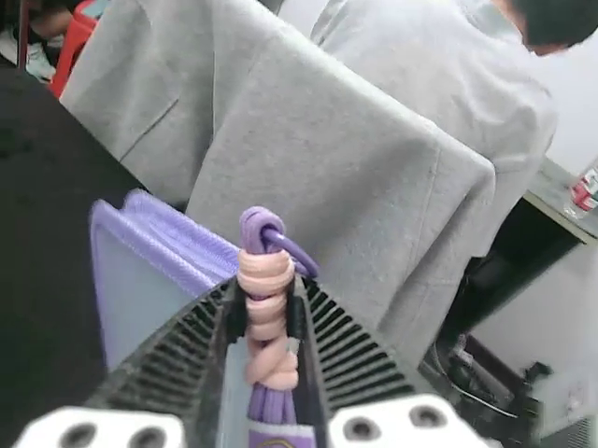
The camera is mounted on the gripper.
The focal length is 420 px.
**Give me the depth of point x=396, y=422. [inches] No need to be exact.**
Approximately 3 inches

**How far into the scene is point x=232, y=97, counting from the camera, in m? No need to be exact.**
Approximately 0.52 metres

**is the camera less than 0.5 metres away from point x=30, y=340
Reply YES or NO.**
YES

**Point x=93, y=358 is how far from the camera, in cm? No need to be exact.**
Approximately 33 centimetres

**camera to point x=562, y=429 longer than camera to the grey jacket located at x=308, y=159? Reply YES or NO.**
YES

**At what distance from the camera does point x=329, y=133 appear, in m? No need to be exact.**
Approximately 0.47 metres

